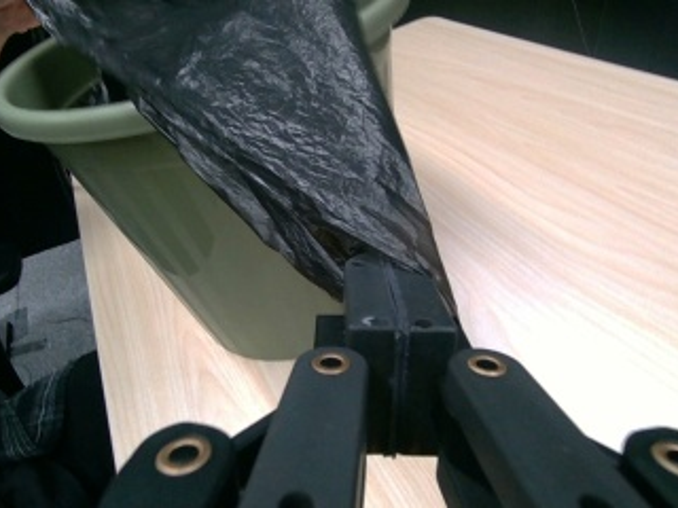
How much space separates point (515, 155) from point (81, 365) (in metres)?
0.469

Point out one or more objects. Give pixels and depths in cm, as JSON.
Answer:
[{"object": "bin wall", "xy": [181, 255], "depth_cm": 23.4}, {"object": "bag", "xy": [310, 136], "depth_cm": 13.1}]

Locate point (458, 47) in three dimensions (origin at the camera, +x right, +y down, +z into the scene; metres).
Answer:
(0.166, -0.286, 0.638)

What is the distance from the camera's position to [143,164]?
18.8cm

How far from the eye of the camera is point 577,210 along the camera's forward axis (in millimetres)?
363

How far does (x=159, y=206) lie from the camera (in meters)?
0.207

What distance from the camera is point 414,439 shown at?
0.083m

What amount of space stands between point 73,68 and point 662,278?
399 mm

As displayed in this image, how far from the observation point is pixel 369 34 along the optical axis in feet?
0.633

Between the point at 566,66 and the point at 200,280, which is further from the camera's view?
the point at 566,66

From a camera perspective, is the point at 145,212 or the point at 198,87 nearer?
the point at 198,87

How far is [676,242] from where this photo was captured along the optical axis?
1.058 ft

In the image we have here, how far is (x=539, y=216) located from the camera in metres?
0.365

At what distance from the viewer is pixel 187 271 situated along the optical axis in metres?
0.246

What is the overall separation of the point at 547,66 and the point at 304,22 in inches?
19.59

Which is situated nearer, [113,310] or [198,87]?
[198,87]

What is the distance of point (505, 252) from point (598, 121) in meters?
0.206

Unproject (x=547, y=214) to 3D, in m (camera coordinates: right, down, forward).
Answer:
(0.165, -0.031, 0.366)
